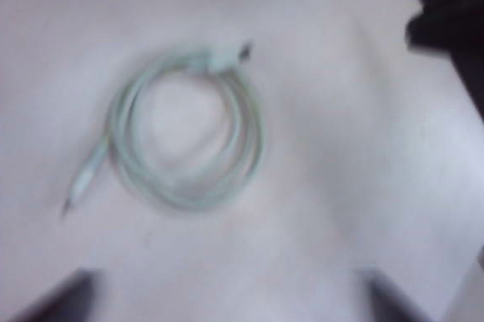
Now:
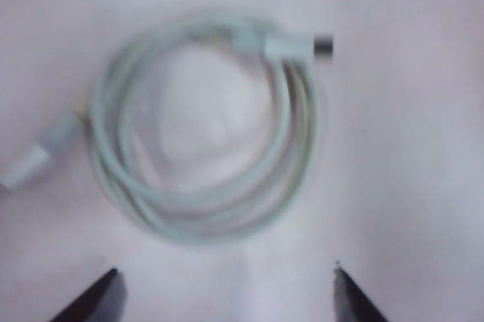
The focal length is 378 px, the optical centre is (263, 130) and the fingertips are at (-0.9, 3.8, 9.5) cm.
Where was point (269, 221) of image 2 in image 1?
[251, 176]
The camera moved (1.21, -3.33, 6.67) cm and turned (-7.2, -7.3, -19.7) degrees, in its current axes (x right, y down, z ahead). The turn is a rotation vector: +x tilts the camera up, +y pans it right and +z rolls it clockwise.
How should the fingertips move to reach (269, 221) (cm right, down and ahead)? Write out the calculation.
In image 1: (251, 176)
Lens distortion: small
With the camera's turn undone = (251, 176) rotated by (7.2, 7.3, 19.7) degrees = (292, 131)
Parallax in y = 131 - 221 = -90 px
Pixels from centre = 131 - 130 = 1 px
Depth = (focal length · move down - pixels from centre · move ahead) / parallax = (378 · (-3.33) - 1 · 6.67) / (-90) = (-1258.74 - 6.67) / (-90) = -1265.41 / (-90) = 14.1 cm
Right of the camera = (x - centre x) · depth / focal length = (269 - 263) · 14.1 / 378 = 0.2 cm
Down from the camera = (y - centre y) · depth / focal length = (221 - 130) · 14.1 / 378 = 3.4 cm
From the fingertips = (right, down, depth) - fingertips = (0.2, 3.4, 14.1) - (-0.9, 3.8, 9.5) = (1.1, -0.4, 4.6) cm
Between the fingers? no
